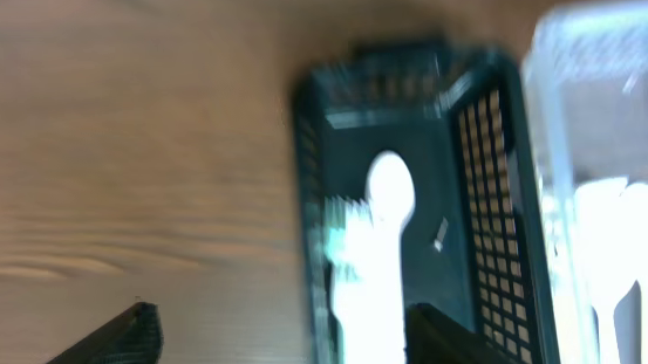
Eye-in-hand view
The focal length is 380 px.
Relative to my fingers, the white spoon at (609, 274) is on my right.
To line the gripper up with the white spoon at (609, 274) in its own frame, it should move 233 millimetres to the right and 97 millimetres down.
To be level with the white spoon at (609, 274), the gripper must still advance 140 millimetres.
